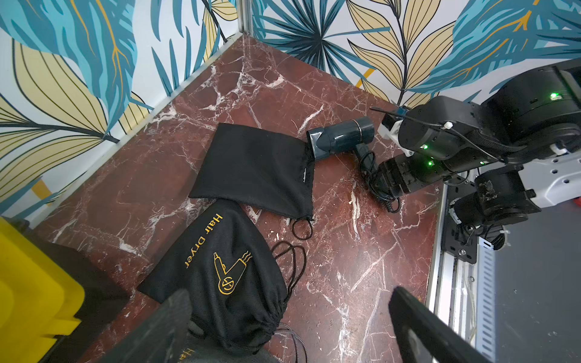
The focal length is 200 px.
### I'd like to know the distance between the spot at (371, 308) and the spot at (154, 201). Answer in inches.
18.4 in

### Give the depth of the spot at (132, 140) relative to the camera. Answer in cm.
46.3 cm

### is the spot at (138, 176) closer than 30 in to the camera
yep

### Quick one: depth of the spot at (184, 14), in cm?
50.1 cm

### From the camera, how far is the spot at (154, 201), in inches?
16.3 in

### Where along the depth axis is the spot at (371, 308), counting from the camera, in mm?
381 mm

